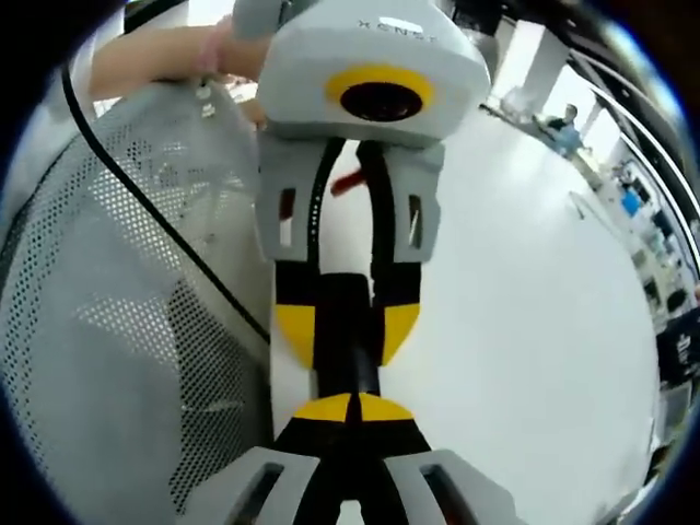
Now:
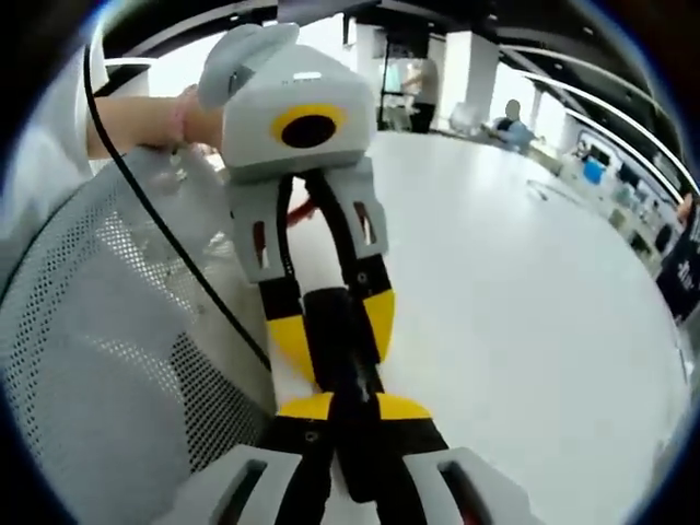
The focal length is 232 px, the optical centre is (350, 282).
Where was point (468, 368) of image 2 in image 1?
[463, 378]
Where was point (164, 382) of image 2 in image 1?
[160, 340]
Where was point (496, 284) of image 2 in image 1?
[513, 297]
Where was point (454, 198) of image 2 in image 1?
[494, 189]
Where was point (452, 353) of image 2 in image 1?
[453, 360]
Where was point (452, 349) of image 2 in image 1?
[454, 356]
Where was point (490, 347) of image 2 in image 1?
[489, 362]
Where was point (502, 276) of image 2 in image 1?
[521, 289]
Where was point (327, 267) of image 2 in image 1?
[349, 235]
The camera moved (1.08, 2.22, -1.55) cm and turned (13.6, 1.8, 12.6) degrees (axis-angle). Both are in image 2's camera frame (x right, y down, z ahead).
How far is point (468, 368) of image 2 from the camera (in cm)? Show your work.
Match in image 1: (463, 378)
Lens distortion: too large to triangulate
Depth ≈ 14.8 cm
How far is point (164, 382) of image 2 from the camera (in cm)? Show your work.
Match in image 1: (160, 340)
Lens distortion: too large to triangulate
Depth ≈ 10.8 cm
